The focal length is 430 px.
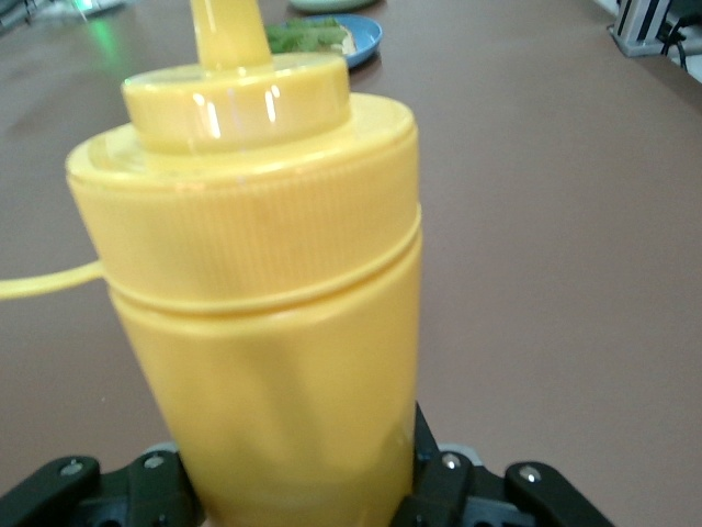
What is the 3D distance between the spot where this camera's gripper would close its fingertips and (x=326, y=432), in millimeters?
87

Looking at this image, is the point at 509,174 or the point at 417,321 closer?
the point at 417,321

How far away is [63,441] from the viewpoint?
255 millimetres

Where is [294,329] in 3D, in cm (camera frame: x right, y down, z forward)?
(-1.0, 1.0, 6.8)

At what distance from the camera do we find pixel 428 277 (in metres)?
0.313

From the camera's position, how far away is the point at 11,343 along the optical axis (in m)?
0.315

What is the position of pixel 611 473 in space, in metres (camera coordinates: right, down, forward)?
(0.130, 0.105, 0.212)

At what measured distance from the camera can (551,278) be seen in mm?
301

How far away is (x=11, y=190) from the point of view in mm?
467

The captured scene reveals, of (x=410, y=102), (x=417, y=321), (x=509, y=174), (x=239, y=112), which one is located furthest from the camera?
(x=410, y=102)

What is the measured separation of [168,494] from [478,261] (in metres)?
0.268

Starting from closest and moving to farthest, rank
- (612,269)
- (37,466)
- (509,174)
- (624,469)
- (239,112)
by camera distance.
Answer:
(239,112) < (624,469) < (37,466) < (612,269) < (509,174)

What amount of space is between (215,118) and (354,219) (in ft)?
0.083

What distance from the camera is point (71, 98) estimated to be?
63.1 cm

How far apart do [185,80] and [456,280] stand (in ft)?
0.882

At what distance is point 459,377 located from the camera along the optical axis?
0.257 meters

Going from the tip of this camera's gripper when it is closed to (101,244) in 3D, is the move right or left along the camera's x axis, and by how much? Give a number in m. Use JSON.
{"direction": "left", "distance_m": 0.029}

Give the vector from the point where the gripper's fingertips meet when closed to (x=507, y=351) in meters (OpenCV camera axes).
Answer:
(0.107, -0.006, 0.101)

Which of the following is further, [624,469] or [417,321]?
[624,469]

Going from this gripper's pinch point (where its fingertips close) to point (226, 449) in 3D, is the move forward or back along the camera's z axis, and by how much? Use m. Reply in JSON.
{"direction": "back", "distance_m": 0.080}

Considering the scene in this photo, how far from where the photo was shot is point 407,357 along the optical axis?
9.9 centimetres

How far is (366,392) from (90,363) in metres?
0.284

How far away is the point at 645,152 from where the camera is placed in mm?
390

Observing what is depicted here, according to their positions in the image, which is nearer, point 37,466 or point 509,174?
point 37,466

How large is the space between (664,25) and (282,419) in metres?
0.718

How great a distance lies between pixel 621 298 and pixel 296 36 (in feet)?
1.745

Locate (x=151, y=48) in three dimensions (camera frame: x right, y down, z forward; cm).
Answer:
(-35.9, -38.5, 74.9)
